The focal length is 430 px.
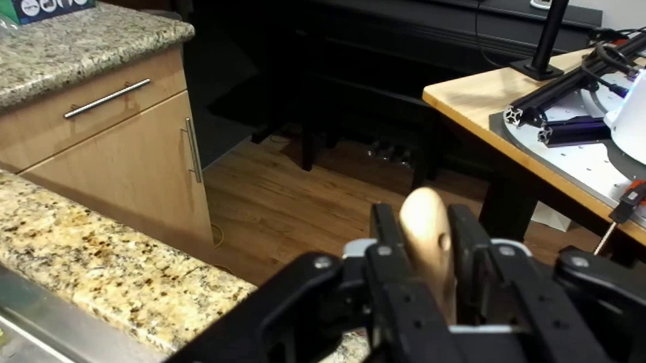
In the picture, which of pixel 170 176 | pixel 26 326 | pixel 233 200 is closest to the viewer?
pixel 26 326

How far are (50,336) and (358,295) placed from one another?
1.776 feet

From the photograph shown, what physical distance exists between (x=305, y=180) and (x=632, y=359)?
1.83 metres

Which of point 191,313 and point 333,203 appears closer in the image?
point 191,313

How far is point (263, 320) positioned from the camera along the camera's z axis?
0.10 meters

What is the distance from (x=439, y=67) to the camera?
1.68 meters

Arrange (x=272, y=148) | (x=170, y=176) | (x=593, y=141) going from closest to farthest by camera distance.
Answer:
(x=593, y=141)
(x=170, y=176)
(x=272, y=148)

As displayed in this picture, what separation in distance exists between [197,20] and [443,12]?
2448 millimetres

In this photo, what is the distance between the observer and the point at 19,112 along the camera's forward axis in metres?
0.77

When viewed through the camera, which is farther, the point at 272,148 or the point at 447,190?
the point at 272,148

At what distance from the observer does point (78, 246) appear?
1.484ft

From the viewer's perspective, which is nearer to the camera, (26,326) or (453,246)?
(453,246)

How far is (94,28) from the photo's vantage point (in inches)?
38.11

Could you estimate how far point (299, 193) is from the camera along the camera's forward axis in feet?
6.08

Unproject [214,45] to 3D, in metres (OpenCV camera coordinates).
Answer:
(-0.745, -0.940, 3.070)

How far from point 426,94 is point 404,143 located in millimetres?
1236

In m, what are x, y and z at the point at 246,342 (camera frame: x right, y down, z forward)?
(-0.016, 0.034, 0.092)

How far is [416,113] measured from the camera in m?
1.58

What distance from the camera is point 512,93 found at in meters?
0.75

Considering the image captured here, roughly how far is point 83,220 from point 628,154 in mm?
656

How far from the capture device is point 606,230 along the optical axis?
0.54 metres

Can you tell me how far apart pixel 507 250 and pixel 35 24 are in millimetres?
1132

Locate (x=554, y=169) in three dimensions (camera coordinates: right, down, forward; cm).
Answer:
(31.0, -1.6, 56.6)
